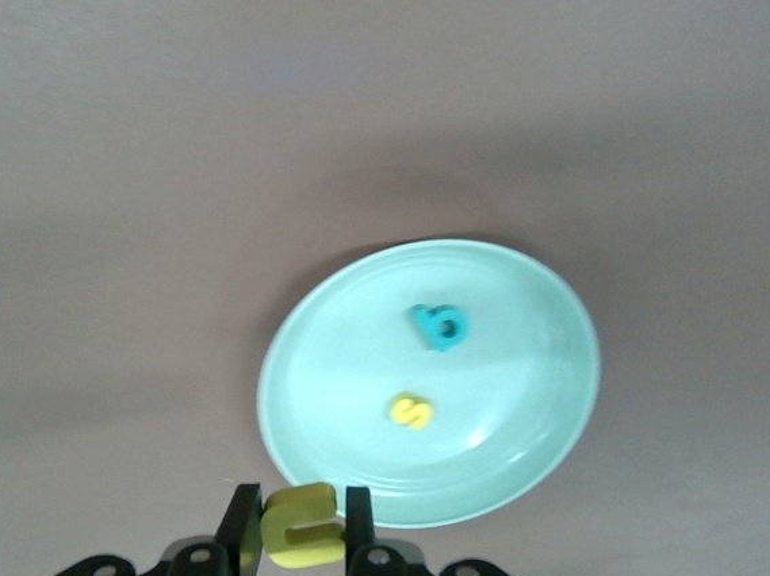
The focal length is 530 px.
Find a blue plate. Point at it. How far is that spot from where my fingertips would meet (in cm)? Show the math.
Where the fingertips would meet: at (305, 517), depth ≈ 16.4 cm
Blue plate: at (509, 392), depth ≈ 33.1 cm
Ahead = object depth − fingertip depth = 33.1 − 16.4 = 16.7 cm
Right of the fingertips ≈ 11.8 cm
Down from the fingertips ≈ -1.8 cm
Distance = √(ahead² + right² + down²) = √(16.7² + 11.8² + (-1.8)²) = 20.5 cm
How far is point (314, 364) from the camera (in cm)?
31.0
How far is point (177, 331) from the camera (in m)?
0.301
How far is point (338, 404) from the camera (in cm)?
32.5
